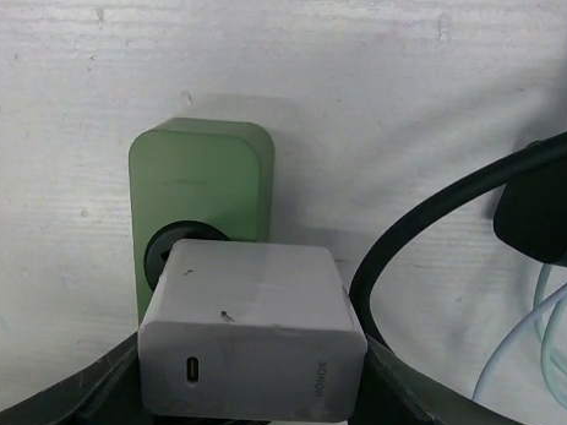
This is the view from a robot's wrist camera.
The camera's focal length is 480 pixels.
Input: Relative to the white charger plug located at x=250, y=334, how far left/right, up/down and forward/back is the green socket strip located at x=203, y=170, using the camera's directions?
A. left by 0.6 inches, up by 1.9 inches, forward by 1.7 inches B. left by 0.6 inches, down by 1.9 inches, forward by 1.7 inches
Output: A
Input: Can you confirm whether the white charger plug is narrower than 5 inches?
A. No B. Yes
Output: B
